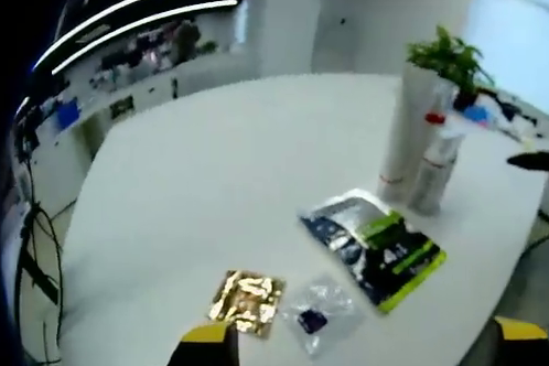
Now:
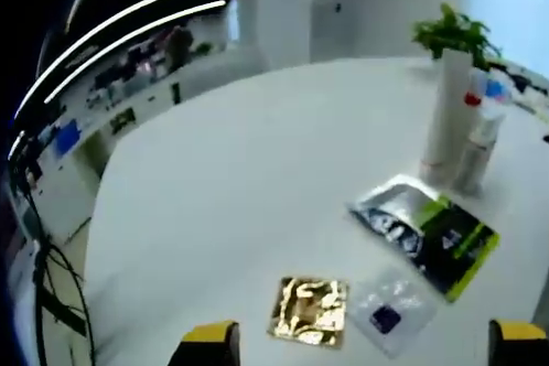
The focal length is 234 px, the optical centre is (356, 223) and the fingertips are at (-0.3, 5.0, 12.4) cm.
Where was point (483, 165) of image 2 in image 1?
[441, 185]
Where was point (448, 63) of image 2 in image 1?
[407, 78]
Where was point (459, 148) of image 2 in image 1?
[416, 165]
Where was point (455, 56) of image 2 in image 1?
[419, 73]
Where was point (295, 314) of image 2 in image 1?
[233, 304]
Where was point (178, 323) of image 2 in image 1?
[136, 302]
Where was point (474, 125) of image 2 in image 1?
[430, 142]
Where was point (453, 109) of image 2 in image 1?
[412, 126]
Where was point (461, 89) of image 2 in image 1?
[423, 107]
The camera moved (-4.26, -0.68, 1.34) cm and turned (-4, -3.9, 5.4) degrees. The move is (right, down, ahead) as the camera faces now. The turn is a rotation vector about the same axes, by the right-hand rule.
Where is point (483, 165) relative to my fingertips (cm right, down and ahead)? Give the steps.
In image 1: (441, 185)
Lens distortion: too large to triangulate
Estimated depth ~ 27.0 cm
Right of the camera ~ 16.8 cm
Down from the camera ~ -7.6 cm
From the fingertips = (right, down, depth) - fingertips = (16.8, -7.6, 27.0) - (-0.3, 5.0, 12.4) = (17.1, -12.6, 14.6) cm
If I closed now, would that point be between the fingertips? no
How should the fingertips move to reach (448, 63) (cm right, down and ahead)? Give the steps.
In image 1: (407, 78)
Lens distortion: too large to triangulate
Estimated depth ~ 18.6 cm
Right of the camera ~ 9.5 cm
Down from the camera ~ -16.5 cm
From the fingertips = (right, down, depth) - fingertips = (9.5, -16.5, 18.6) - (-0.3, 5.0, 12.4) = (9.8, -21.5, 6.2) cm
If I closed now, would that point be between the fingertips? no
